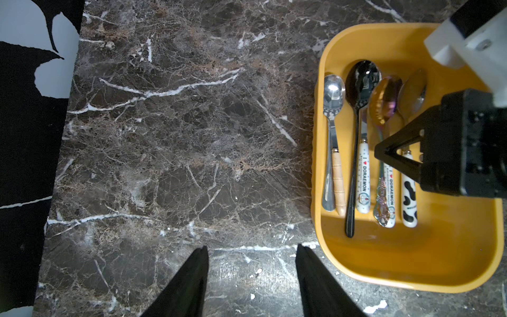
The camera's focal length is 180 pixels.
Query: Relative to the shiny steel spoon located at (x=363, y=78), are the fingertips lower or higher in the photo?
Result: In the photo, the fingertips appear lower than the shiny steel spoon located at (x=363, y=78).
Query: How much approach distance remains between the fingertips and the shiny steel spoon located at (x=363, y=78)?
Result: It's 7 in.
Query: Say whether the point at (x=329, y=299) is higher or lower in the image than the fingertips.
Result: In the image, the point at (x=329, y=299) appears lower than the fingertips.
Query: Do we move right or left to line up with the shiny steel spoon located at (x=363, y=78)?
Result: Easy: right.
